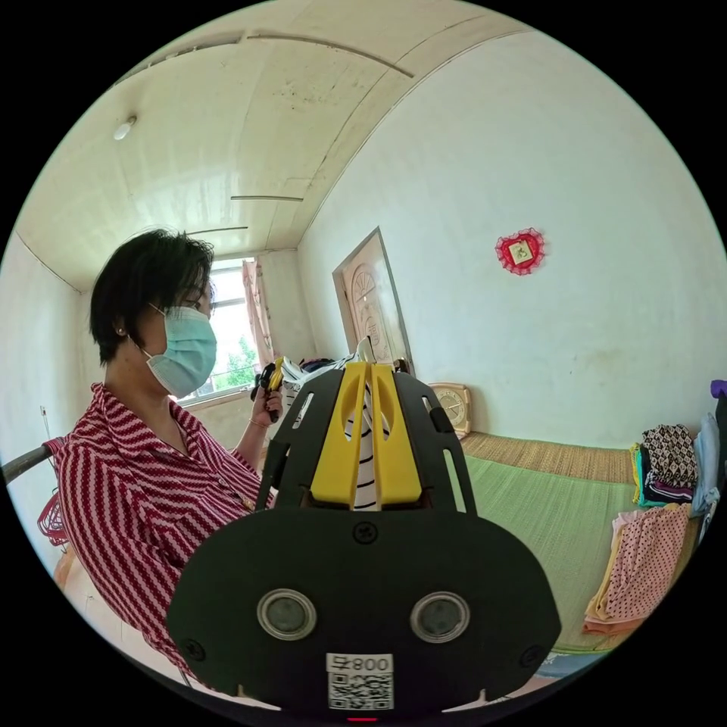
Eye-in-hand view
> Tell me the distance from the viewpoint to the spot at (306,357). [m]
3.020
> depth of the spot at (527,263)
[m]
0.739
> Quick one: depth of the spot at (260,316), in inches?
106.3
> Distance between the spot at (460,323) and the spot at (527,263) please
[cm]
51.0
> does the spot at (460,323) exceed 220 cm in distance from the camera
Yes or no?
No
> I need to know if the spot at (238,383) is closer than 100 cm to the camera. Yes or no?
No
